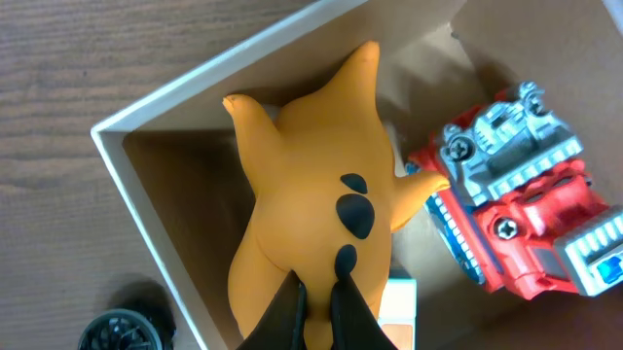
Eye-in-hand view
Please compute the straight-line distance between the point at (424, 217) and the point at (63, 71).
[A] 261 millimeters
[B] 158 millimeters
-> A
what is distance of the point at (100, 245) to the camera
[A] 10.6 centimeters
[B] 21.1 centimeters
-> B
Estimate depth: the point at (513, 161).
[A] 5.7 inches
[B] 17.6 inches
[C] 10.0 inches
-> A
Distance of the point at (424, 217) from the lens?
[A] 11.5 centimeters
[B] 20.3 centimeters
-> B
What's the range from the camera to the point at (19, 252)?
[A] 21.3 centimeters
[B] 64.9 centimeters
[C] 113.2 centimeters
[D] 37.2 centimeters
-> A
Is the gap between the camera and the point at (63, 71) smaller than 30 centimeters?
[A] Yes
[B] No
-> A
